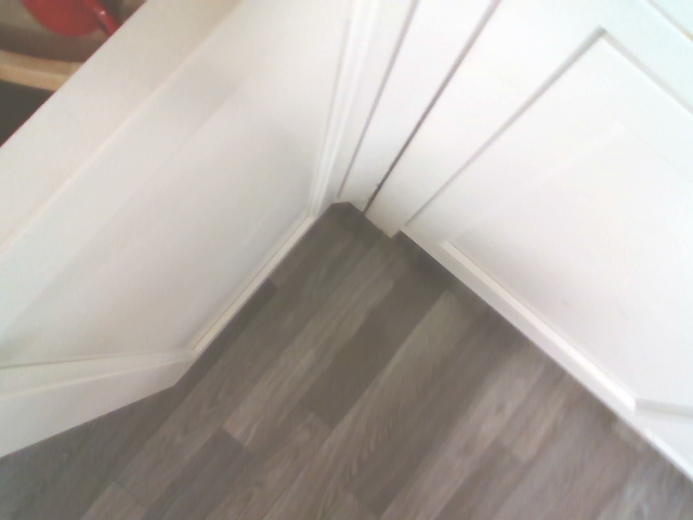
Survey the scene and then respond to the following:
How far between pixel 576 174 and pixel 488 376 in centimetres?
53.3

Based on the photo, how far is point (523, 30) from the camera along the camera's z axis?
0.399 meters

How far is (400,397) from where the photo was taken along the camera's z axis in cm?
96.1

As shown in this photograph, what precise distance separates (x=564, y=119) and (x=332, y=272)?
56.0 cm

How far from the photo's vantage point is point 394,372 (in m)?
0.964

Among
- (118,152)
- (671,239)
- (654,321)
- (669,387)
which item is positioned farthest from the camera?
(669,387)

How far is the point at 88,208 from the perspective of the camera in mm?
195

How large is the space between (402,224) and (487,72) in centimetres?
43.6

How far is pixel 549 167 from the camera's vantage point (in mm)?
515

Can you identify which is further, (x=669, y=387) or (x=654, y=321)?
(x=669, y=387)

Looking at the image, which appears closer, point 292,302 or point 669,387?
point 669,387

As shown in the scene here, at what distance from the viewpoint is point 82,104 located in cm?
17.5

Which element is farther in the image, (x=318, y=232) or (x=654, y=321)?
(x=318, y=232)

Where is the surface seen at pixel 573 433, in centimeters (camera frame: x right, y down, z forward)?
(33.5, 25.4, 97.9)

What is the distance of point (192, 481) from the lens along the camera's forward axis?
3.024 ft

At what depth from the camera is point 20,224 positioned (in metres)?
0.171

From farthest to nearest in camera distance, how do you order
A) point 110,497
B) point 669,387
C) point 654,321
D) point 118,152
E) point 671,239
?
point 110,497
point 669,387
point 654,321
point 671,239
point 118,152

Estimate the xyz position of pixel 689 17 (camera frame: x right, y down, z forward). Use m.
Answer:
(0.163, -0.116, 0.314)

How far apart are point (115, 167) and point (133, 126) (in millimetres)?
16

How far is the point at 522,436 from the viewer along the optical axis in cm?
97.1

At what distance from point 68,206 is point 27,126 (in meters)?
0.023

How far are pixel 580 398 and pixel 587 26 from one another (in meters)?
0.739

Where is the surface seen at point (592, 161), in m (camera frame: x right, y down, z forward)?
(0.174, -0.071, 0.469)
